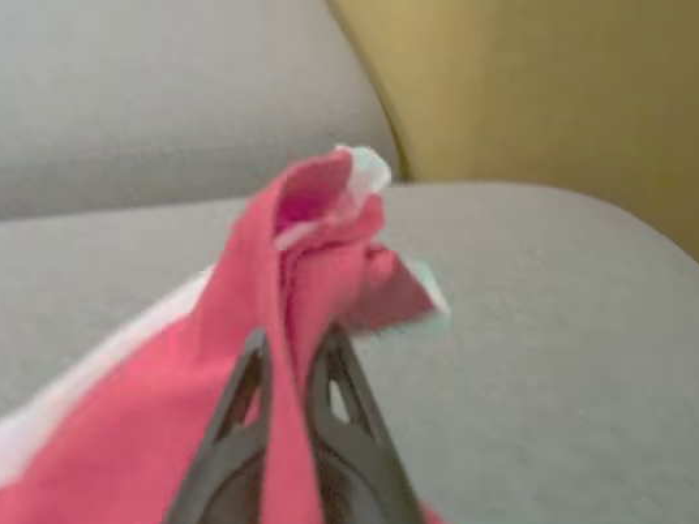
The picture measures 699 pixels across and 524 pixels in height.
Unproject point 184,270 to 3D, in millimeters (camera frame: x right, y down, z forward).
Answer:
(-78, 4, 297)

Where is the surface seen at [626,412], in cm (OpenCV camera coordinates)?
(10.5, 5.8, 25.4)

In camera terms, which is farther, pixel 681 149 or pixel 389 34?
pixel 389 34

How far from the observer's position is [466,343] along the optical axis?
0.273 meters

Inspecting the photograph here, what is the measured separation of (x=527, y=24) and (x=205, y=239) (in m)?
0.257

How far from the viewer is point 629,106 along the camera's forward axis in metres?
0.465

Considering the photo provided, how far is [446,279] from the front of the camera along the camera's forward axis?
1.015ft

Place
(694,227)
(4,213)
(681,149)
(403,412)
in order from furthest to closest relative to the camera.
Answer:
(694,227)
(681,149)
(4,213)
(403,412)

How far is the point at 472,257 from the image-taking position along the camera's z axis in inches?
12.89

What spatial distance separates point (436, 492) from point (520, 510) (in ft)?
0.092

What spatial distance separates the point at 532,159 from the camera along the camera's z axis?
48.6cm

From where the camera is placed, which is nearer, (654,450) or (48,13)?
(654,450)

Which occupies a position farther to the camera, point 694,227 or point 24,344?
point 694,227

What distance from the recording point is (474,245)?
336mm

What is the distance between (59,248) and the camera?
30.7 cm

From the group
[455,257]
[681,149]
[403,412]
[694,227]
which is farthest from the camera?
[694,227]

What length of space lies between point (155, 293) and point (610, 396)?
19.5 centimetres

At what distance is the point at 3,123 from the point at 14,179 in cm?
4.8

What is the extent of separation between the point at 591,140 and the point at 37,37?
1.509 ft

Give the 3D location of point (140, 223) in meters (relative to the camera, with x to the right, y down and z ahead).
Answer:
(-0.109, -0.020, 0.327)

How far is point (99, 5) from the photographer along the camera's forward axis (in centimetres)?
60.2

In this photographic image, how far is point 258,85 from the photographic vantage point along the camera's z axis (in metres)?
0.515

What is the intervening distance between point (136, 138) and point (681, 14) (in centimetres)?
37.3
